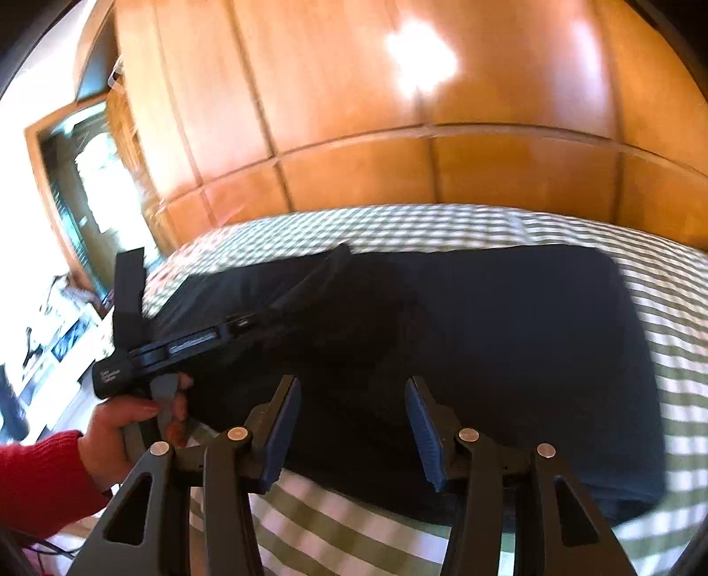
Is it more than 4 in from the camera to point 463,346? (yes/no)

Yes.

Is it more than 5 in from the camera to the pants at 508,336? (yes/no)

Yes.

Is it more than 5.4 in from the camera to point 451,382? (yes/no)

Yes.

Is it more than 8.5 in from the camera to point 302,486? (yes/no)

No.

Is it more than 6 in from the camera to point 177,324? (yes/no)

Yes.

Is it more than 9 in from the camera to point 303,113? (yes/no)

Yes.

